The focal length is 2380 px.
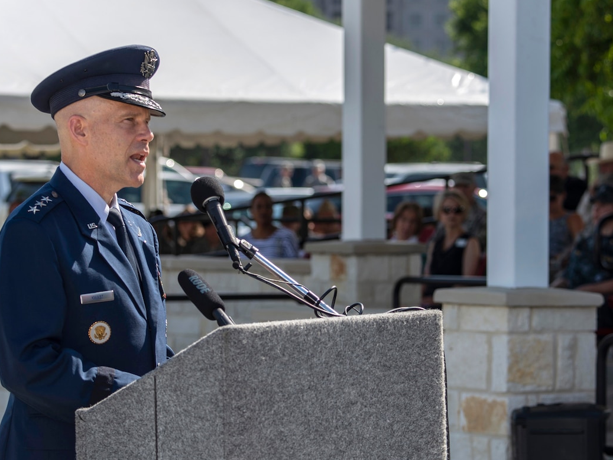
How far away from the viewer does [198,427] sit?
14.6ft

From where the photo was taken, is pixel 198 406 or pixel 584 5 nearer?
pixel 198 406

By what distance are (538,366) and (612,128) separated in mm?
35357

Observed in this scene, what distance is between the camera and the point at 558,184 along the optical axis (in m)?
18.7

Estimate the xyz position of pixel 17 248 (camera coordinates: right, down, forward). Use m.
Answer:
(-0.67, 0.04, 5.48)

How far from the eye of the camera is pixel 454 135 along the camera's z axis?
1942 cm

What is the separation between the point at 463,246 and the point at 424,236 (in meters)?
4.88

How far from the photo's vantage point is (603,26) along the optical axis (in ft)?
133

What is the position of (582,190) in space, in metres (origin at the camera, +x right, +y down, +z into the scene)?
(2.60, -0.38, 22.41)

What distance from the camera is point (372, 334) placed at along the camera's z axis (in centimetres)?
479

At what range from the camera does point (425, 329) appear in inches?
198

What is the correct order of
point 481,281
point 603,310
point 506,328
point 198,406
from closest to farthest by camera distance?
point 198,406, point 506,328, point 481,281, point 603,310

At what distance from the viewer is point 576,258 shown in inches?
691

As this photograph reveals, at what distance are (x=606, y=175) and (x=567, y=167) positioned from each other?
2.60 metres

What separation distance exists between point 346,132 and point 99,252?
9.67 meters

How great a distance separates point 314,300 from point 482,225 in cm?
1435

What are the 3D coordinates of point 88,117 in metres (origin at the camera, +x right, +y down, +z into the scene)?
(-0.53, -0.27, 5.75)

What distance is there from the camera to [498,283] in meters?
11.1

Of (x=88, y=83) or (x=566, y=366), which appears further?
(x=566, y=366)

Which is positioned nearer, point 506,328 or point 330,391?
point 330,391

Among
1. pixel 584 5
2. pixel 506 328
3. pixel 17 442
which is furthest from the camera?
pixel 584 5

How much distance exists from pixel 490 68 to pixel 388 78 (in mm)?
8460

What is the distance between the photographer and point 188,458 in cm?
451
